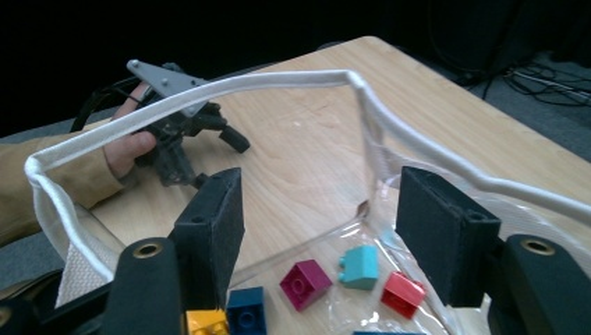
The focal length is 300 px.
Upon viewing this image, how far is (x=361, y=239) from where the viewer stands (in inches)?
12.96

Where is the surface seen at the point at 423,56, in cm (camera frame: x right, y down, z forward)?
(67.4, -58.4, 158.7)

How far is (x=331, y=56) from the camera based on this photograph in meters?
0.582

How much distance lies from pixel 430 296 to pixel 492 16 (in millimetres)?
1468

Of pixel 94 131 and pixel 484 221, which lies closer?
pixel 484 221

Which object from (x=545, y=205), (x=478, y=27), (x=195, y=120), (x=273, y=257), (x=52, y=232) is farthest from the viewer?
(x=478, y=27)

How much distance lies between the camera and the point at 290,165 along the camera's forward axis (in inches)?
15.92

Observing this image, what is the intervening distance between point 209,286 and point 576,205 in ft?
0.429

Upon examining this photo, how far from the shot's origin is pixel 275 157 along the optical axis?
41.4cm

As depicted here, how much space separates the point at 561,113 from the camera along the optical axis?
142.0 cm

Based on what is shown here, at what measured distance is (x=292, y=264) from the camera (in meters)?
0.312

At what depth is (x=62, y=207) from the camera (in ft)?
0.407

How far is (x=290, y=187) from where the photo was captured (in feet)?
1.245

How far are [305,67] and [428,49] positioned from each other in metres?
1.259

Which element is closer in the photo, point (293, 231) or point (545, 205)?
point (545, 205)

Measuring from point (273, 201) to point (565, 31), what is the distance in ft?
6.933

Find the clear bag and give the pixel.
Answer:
(363, 113)

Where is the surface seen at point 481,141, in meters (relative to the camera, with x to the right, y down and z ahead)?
(0.262, -0.036, 0.423)
